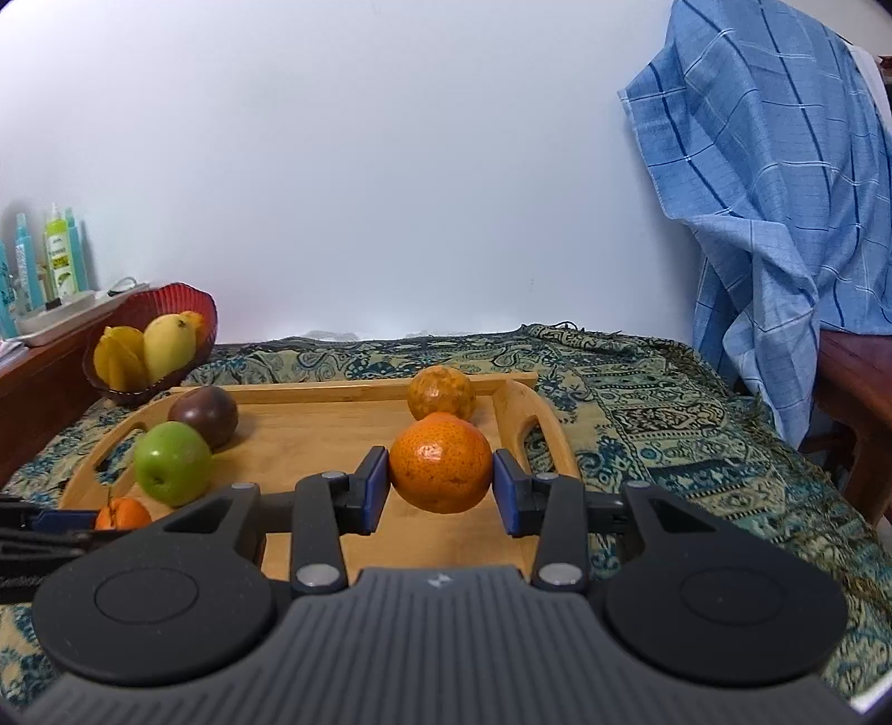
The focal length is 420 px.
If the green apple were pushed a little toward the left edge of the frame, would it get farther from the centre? yes
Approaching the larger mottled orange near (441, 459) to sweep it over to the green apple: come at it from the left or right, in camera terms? right
